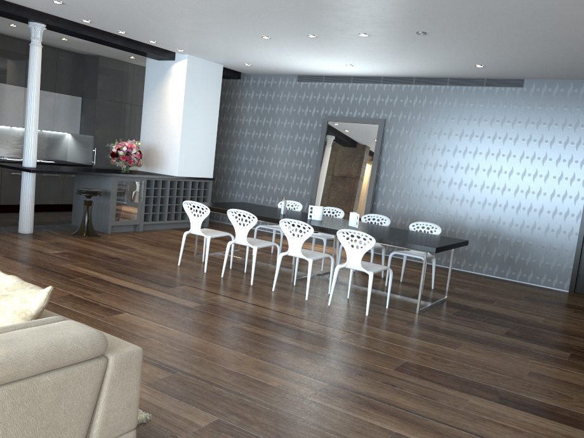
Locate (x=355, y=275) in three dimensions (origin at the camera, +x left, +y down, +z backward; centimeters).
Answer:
(-85, 76, -755)

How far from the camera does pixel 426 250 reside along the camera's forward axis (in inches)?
226

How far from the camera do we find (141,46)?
9.01 m

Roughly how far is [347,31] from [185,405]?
486 cm

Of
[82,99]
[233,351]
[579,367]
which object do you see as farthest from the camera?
[82,99]

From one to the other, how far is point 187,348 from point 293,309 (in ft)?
5.24

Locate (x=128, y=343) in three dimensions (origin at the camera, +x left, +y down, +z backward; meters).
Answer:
(0.71, 0.55, -2.45)

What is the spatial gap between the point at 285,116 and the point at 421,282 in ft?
18.3

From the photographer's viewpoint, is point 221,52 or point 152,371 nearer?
point 152,371

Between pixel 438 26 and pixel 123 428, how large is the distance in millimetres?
5121

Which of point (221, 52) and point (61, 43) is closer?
point (221, 52)

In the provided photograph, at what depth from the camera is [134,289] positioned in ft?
18.4

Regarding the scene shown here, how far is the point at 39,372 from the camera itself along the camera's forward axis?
2.02 meters

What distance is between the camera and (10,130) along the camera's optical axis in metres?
10.2

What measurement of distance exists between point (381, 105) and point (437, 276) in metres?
3.14

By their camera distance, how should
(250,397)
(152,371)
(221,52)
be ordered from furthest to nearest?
(221,52) → (152,371) → (250,397)

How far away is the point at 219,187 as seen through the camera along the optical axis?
37.9 ft

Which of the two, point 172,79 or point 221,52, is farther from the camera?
point 172,79

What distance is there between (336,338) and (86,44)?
7360 millimetres

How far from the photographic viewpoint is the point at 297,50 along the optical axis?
8.09 meters

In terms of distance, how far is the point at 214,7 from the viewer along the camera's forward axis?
6154 millimetres

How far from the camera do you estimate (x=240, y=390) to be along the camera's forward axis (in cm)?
351

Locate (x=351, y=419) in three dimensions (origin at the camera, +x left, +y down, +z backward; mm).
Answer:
(-350, 1169, -3276)
